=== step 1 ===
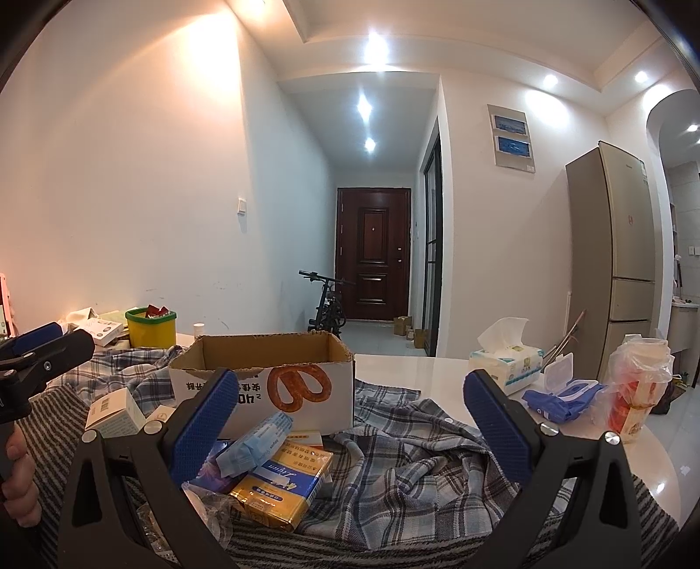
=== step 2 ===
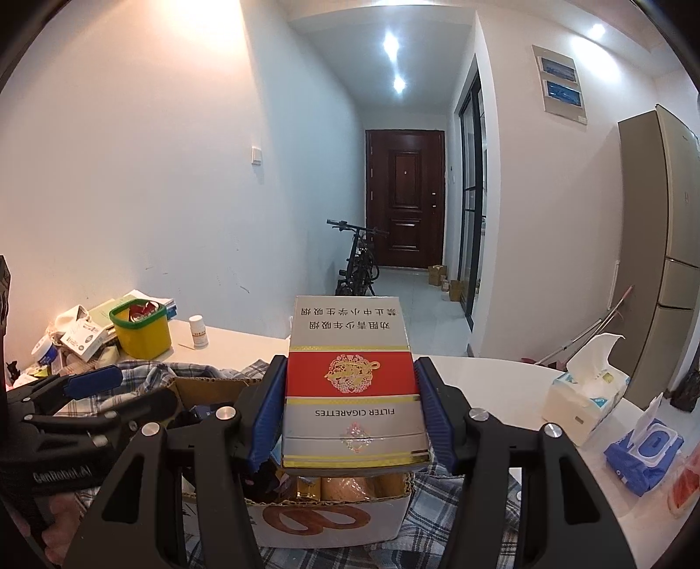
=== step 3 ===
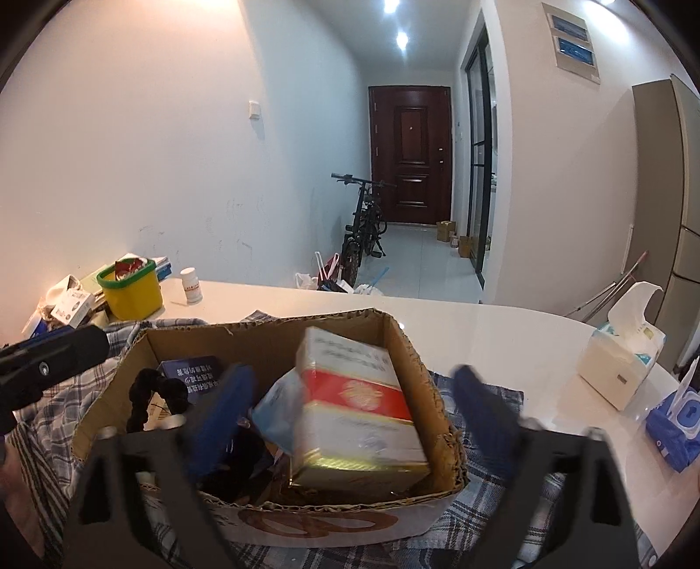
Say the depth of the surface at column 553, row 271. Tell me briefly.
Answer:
Close to 3.9 feet.
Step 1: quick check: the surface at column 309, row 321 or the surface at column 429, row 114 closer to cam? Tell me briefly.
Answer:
The surface at column 429, row 114 is closer.
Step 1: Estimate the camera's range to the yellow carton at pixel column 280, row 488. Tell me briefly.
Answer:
Maybe 0.5 feet.
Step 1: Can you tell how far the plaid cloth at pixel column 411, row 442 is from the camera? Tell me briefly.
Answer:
The depth is 0.8 feet.
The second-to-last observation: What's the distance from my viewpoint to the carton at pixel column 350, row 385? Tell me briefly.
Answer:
I'd estimate 0.3 feet.
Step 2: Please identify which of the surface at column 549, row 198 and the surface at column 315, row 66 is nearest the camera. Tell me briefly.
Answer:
That would be the surface at column 549, row 198.
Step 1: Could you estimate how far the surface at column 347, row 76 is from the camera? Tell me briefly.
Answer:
The surface at column 347, row 76 sits about 5.1 feet away.
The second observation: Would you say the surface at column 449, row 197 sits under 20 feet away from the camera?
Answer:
yes
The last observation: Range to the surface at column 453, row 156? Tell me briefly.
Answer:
Depth: 10.8 feet.
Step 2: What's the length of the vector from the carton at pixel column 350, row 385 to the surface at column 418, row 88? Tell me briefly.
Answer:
I'd say 11.2 feet.
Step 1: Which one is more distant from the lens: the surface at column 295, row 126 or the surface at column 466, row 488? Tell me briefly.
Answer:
The more distant is the surface at column 295, row 126.
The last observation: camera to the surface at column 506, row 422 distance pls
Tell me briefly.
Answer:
Estimated at 0.2 feet.
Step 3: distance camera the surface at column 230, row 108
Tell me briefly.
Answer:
Roughly 2.9 feet.
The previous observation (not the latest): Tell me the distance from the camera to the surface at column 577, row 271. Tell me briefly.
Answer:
I'd estimate 3.8 feet.
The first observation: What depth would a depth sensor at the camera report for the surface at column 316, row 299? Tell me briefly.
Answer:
Looks like 10.8 feet.
